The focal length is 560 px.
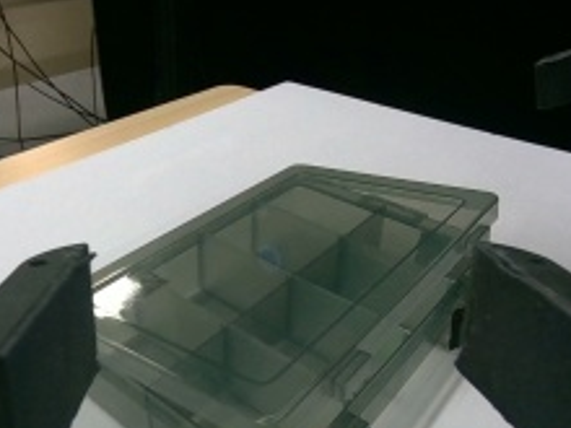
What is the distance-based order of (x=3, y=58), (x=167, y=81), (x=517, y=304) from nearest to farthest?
(x=517, y=304) → (x=167, y=81) → (x=3, y=58)

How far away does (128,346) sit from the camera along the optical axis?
0.753 feet

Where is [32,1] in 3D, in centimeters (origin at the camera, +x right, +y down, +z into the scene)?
(-75.3, -63.4, 162.9)

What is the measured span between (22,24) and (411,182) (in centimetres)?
163.7

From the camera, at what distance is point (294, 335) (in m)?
0.290

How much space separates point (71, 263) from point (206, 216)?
230 mm

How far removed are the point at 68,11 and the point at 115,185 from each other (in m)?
1.533

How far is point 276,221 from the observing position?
0.333 metres

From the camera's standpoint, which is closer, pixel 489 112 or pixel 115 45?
pixel 489 112

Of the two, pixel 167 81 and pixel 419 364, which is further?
pixel 167 81

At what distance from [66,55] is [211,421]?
182.3 cm

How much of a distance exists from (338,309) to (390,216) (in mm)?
97

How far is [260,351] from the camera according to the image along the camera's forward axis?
8.99 inches

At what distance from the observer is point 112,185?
43.6 cm

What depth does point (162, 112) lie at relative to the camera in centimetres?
63.4

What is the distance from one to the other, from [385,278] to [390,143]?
288 mm

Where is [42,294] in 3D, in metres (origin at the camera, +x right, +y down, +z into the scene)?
(-0.035, 0.012, 0.077)

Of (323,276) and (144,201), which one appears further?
(144,201)

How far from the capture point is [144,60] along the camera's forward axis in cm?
141.9

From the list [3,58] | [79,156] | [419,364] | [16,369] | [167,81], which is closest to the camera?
[16,369]

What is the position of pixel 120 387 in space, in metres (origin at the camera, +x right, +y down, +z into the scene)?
(-0.066, 0.069, 0.217)

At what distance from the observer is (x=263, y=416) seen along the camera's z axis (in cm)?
19.7

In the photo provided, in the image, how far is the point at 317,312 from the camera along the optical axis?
0.273 metres
